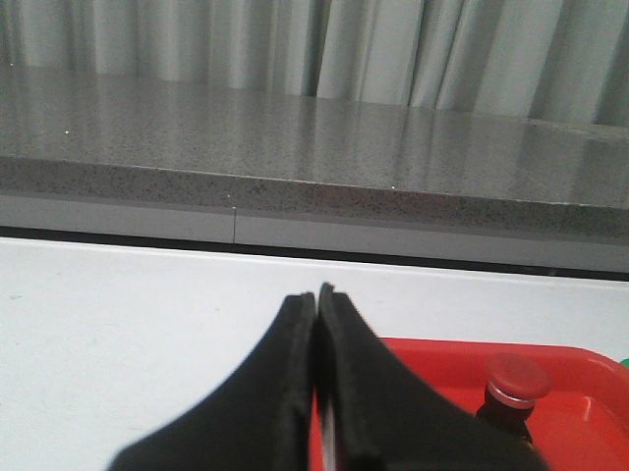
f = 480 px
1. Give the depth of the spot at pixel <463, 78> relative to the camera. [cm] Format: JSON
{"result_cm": 106.2}
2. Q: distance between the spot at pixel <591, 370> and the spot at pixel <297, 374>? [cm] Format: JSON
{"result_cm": 40.3}
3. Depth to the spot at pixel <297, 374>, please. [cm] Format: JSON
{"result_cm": 7.8}
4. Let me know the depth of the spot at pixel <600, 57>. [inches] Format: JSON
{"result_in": 41.1}
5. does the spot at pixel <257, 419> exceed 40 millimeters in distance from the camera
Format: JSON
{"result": true}
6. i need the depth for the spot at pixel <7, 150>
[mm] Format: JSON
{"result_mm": 537}
